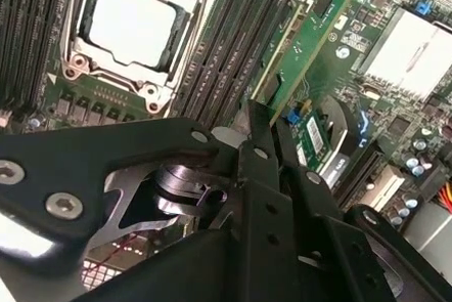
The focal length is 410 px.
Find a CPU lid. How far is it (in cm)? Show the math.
Position in the image: (135, 20)
Edge pixels: (93, 10), (166, 42)
Apparent size = √((166 - 93)² + (42 - 10)²) = 80 px
Physical size ≈ 4.4 cm
Distance = focal length × physical size / apparent size = 410 × 4.4 / 80 = 22.6 cm
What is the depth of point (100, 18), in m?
0.231
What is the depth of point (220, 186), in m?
0.119
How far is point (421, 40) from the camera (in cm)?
23.1
